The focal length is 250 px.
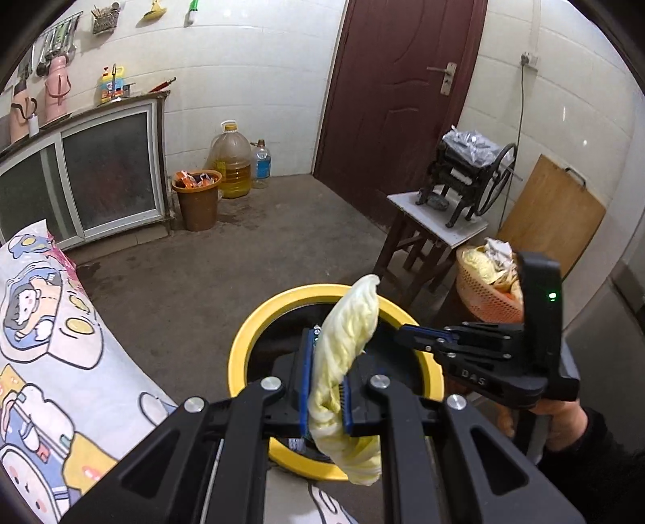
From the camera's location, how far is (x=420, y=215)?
30.57 inches

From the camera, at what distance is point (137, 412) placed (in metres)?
0.15

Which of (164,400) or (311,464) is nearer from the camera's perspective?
(311,464)

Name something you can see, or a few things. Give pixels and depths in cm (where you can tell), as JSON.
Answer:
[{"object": "oil jug", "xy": [231, 161], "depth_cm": 135.0}, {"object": "cartoon cloth", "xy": [48, 362]}, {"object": "pale yellow cabbage leaf", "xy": [347, 334], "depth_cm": 8.7}, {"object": "brown waste bucket", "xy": [198, 201], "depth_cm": 107.1}, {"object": "yellow-rimmed black bin", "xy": [250, 342], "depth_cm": 28.4}, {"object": "iron machine", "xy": [463, 176]}]

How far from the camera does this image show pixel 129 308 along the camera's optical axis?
0.76 m

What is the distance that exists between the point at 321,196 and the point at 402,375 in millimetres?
1546

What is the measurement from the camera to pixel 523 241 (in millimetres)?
749

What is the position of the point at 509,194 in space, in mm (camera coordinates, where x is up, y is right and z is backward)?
(334, 778, -775)

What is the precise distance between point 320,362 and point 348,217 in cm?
152.7

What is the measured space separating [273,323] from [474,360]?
0.25 metres

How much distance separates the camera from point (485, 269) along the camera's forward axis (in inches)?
26.37

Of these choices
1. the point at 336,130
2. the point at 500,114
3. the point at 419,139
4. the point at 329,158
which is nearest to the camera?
the point at 500,114

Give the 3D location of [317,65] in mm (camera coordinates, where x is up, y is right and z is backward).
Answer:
(1509, -42, -1310)

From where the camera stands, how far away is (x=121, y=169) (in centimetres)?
74.7

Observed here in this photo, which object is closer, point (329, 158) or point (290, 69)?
point (290, 69)

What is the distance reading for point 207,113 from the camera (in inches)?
47.68

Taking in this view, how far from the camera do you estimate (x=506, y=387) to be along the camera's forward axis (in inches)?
4.71

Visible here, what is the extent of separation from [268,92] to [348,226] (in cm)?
108.8
